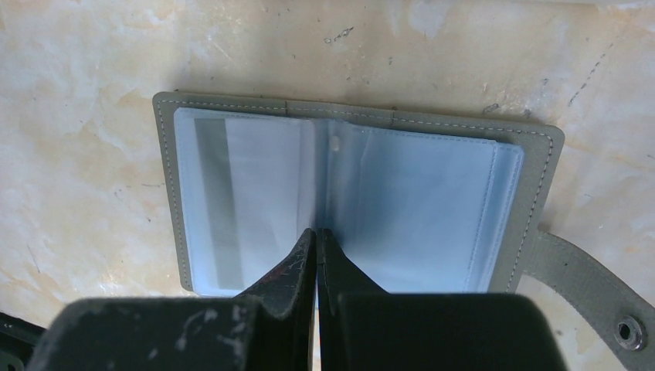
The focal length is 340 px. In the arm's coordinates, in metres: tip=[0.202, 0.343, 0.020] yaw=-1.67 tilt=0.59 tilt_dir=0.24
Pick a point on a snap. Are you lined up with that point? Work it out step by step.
Snap: at (631, 333)
Going straight down, the gripper lands at: (322, 227)
Offset right in the image ~ 0.106 m
Offset up in the image ~ -0.007 m
Image right, in the arm's axes = (cos(yaw), sin(yaw)) = (cos(-1.67), sin(-1.67)) = (-0.099, -0.995)
Image up, in the arm's axes = (-sin(yaw), cos(yaw)) = (0.995, -0.099)
Move = offset right * image right + offset up * image up = 0.106 * (-0.099, -0.995) + (-0.007) * (0.995, -0.099) = (-0.017, -0.105) m
Target = tip + move = (0.202, 0.343) + (-0.017, -0.105) = (0.185, 0.238) m
Distance to move = sqrt((-0.017)**2 + (-0.105)**2) = 0.106 m
Lined up (within 0.02 m)? 0.106 >= 0.02, so no
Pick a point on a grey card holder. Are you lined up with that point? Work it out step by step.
Grey card holder: at (356, 116)
Going straight down, the gripper lands at: (322, 227)
Offset right in the image ~ 0.015 m
Offset up in the image ~ 0.052 m
Image right, in the arm's axes = (cos(yaw), sin(yaw)) = (cos(-1.67), sin(-1.67)) = (-0.099, -0.995)
Image up, in the arm's axes = (-sin(yaw), cos(yaw)) = (0.995, -0.099)
Move = offset right * image right + offset up * image up = 0.015 * (-0.099, -0.995) + 0.052 * (0.995, -0.099) = (0.050, -0.020) m
Target = tip + move = (0.202, 0.343) + (0.050, -0.020) = (0.252, 0.323) m
Distance to move = sqrt(0.050**2 + (-0.020)**2) = 0.054 m
Lined up (within 0.02 m)? 0.054 >= 0.02, so no
